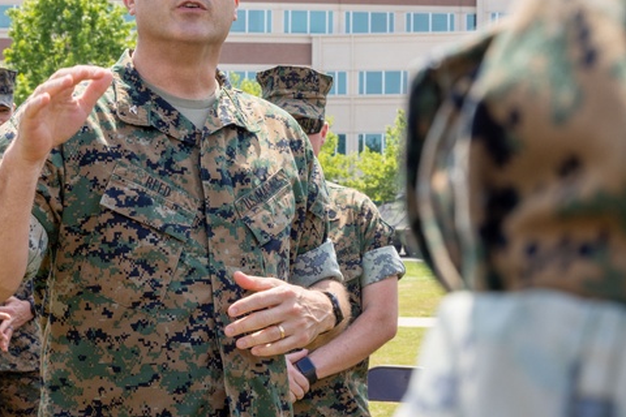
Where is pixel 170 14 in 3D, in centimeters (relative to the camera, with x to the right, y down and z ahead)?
(-44, -60, 401)

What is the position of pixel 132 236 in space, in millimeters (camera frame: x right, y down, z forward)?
(-517, 80, 3708)

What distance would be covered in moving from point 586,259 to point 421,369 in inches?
6.8

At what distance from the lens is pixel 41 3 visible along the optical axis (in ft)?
117

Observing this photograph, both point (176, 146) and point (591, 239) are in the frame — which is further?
point (176, 146)

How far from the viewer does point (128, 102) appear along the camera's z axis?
3.87 metres

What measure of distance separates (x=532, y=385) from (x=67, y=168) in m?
2.93

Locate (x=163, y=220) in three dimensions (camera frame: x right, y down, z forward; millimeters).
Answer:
(-430, 35, 3733)

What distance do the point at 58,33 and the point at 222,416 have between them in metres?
33.1

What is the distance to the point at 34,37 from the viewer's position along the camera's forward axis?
35.7 meters

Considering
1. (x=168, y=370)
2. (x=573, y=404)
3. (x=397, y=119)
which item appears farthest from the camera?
(x=397, y=119)

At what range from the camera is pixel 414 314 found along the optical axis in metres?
22.9

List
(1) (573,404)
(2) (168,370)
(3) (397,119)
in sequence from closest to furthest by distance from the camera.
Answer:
(1) (573,404)
(2) (168,370)
(3) (397,119)

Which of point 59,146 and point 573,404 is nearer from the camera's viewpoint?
point 573,404

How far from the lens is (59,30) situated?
35.8m

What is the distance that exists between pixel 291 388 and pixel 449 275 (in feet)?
10.6

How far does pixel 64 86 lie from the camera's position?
3156 millimetres

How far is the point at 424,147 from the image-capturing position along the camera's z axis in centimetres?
110

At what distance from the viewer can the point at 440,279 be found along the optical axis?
1138 mm

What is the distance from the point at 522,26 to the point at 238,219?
116 inches

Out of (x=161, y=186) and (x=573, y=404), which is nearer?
(x=573, y=404)

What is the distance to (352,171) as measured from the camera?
2129 inches

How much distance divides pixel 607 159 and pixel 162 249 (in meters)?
2.88
